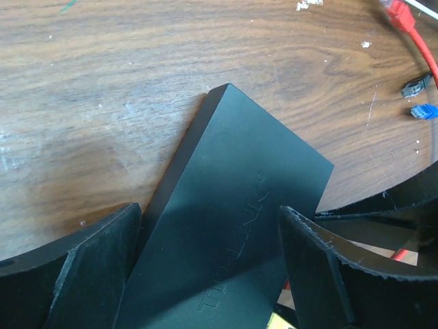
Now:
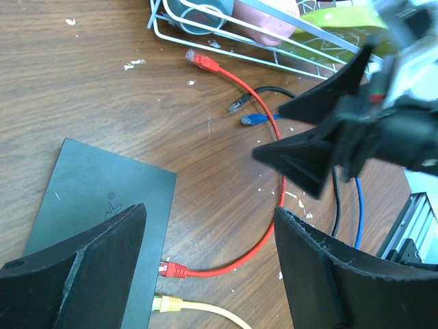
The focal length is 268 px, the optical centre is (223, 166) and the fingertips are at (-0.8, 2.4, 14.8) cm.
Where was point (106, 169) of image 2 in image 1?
[261, 138]
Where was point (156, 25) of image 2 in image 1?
out of view
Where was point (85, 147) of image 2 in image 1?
[247, 102]
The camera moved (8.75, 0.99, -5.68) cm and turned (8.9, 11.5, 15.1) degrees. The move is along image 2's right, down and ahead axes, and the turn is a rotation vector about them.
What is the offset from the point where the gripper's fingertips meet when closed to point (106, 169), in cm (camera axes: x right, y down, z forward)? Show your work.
In image 1: (261, 138)
Lens distortion: small
Corrected for the turn = (261, 138) rotated by (-8.9, -11.5, -15.1) degrees = (204, 178)
Shift in x = 204 - 106 = 98 px
Pixels from centre = 204 - 223 = -19 px
Depth = (focal length * move right - pixels from centre * move ahead) / shift = (268 * 8.75 - (-19) * (-5.68)) / 98 = (2345 - 107.92) / 98 = 2237.08 / 98 = 22.8 cm
Right of the camera = (x - centre x) * depth / focal length = (106 - 223) * 22.8 / 268 = -10.0 cm
Down from the camera = (y - centre y) * depth / focal length = (169 - 166) * 22.8 / 268 = 0.3 cm
From the fingertips = (right, down, depth) - fingertips = (-10.0, 0.3, 22.8) - (-0.8, 2.4, 14.8) = (-9.2, -2.1, 8.0) cm
Would closing now pinch that exact spot? no
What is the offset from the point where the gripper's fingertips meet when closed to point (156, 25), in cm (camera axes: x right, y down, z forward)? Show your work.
In image 1: out of view, so can't triangulate
Depth by eye: about 28.9 cm
Right of the camera: about -7.3 cm
Down from the camera: about -15.4 cm
From the fingertips = (right, down, depth) - fingertips = (-7.3, -15.4, 28.9) - (-0.8, 2.4, 14.8) = (-6.5, -17.8, 14.1) cm
Would closing now pinch that exact spot? no
